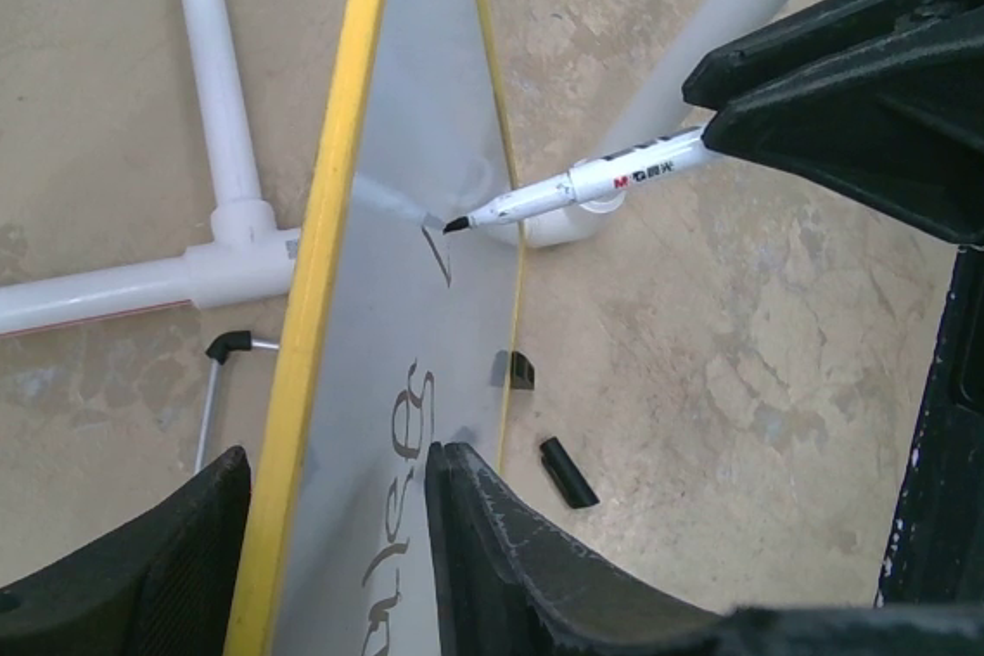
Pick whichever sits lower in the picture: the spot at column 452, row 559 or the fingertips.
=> the spot at column 452, row 559
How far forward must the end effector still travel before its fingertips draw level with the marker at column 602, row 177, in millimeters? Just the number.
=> 81
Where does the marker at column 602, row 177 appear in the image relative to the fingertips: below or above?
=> above
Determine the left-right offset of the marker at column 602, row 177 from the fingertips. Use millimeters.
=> right: 64
